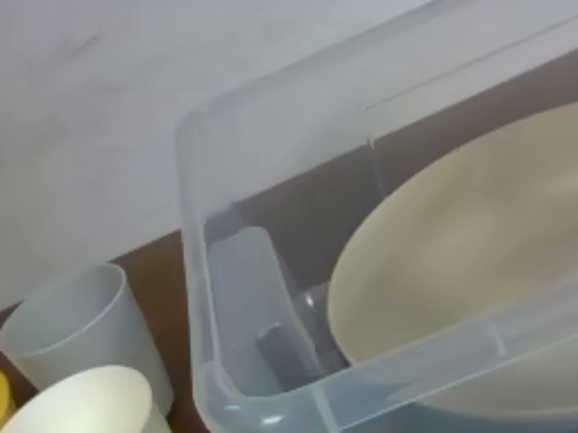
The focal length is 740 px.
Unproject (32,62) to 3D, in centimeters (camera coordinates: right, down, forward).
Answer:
(-19.6, -11.7, 56.0)

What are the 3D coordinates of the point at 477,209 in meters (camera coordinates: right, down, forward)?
(0.097, -0.003, 0.389)

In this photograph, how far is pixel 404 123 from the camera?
0.412m

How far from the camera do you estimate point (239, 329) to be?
0.220 m

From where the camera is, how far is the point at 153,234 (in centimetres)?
62.7

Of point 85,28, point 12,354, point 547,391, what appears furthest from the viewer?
point 85,28

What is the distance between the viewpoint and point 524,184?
0.386 m

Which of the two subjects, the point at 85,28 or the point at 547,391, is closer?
the point at 547,391

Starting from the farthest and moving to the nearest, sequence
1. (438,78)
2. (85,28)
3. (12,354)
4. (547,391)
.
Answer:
(85,28) → (438,78) → (12,354) → (547,391)

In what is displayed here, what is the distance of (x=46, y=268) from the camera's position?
62.1 cm

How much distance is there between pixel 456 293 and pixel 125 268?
318mm

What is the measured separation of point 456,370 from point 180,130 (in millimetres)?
232

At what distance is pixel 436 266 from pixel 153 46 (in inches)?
12.04

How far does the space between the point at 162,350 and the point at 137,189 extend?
0.183 metres

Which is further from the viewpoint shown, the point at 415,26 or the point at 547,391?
the point at 415,26

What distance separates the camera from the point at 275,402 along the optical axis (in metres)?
0.166

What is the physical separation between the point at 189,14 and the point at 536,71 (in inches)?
10.62

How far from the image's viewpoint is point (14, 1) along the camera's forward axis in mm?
542

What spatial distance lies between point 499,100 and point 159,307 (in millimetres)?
265

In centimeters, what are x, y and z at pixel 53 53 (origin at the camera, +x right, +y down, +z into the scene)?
(-18.0, -12.4, 56.0)

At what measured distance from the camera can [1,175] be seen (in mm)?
586

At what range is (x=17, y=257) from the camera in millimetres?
612

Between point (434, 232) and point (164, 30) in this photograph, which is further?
point (164, 30)
